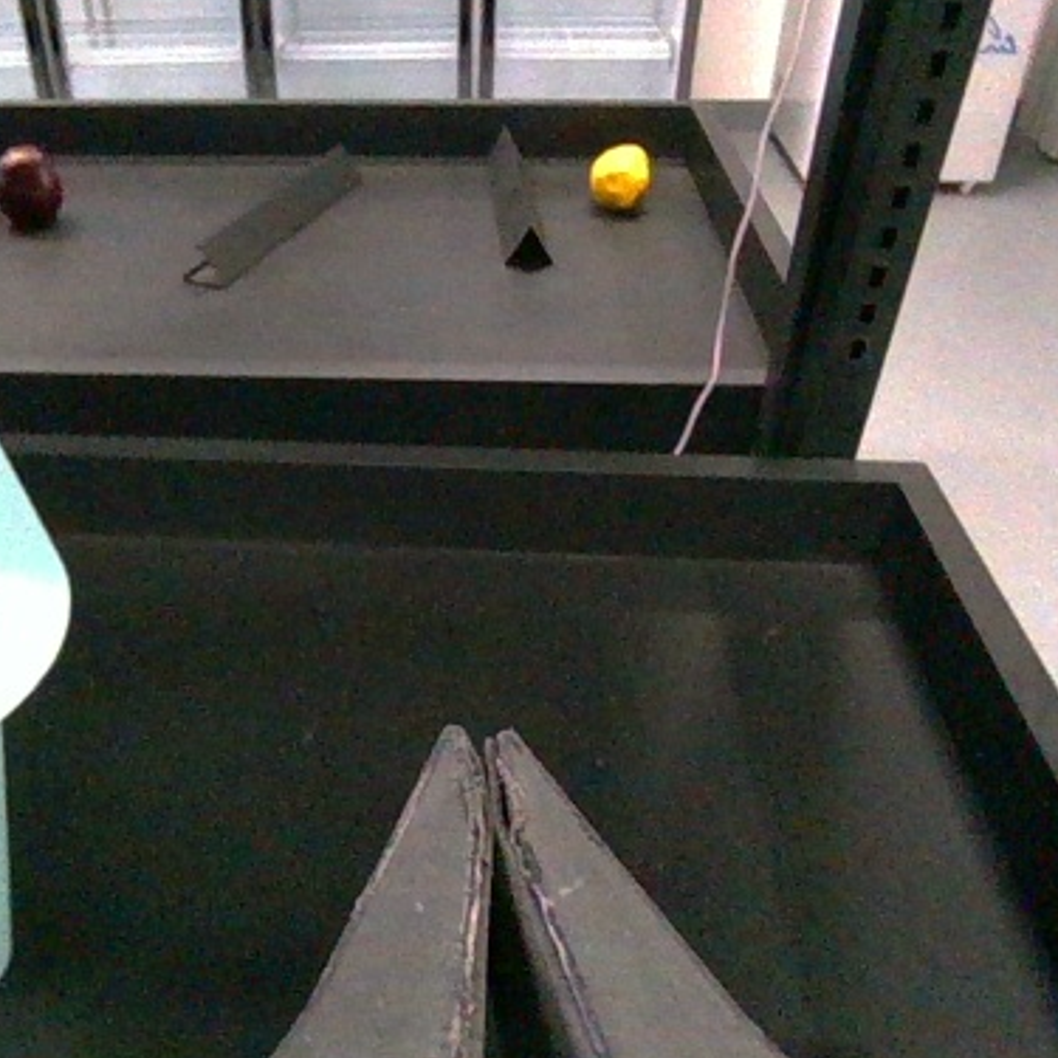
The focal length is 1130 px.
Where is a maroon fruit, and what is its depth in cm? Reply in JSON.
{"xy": [32, 193], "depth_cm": 130.6}
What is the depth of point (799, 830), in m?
0.595
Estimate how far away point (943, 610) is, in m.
0.664
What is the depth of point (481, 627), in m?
0.731
